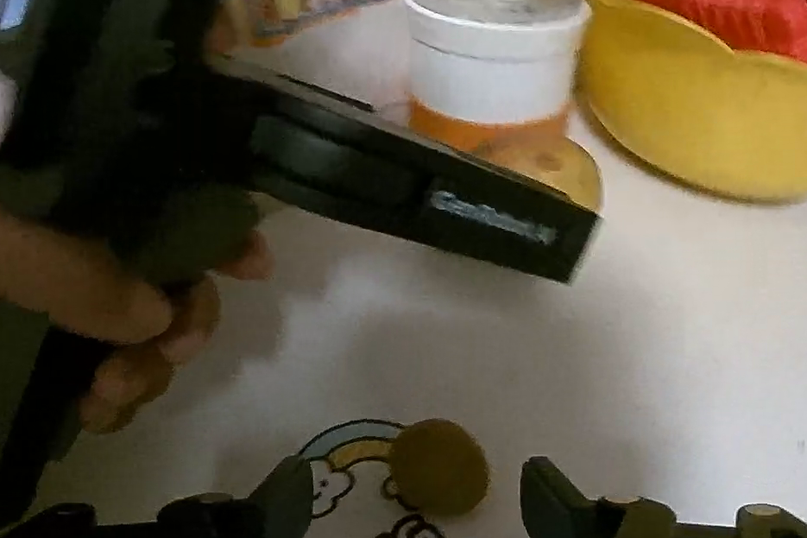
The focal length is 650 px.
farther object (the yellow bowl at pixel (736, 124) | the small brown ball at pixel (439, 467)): The yellow bowl
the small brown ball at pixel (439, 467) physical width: 2.6 centimeters
